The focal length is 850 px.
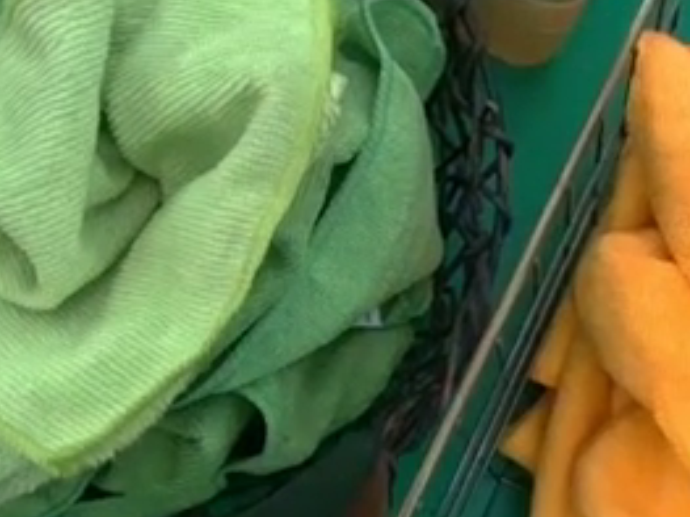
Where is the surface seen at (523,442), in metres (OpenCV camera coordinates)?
(0.075, 0.077, 0.346)

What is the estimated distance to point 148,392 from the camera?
0.728 feet

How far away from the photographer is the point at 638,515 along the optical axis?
290 millimetres

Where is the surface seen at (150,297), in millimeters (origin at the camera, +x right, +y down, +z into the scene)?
(-53, 12, 246)

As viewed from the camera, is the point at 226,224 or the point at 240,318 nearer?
the point at 226,224

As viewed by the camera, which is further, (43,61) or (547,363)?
(547,363)

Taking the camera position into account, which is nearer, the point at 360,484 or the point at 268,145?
the point at 360,484

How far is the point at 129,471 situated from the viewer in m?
0.31

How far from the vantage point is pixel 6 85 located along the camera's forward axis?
24.3 cm

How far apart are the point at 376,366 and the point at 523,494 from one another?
9.6cm

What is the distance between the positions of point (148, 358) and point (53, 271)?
0.04 metres

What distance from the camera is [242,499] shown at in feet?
1.08

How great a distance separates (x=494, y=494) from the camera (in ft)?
1.19

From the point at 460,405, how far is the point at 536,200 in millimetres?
173

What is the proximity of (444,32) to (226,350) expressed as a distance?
142 mm

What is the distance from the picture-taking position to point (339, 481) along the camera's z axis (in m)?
0.09

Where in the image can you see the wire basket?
(489, 397)

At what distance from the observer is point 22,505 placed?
0.30m
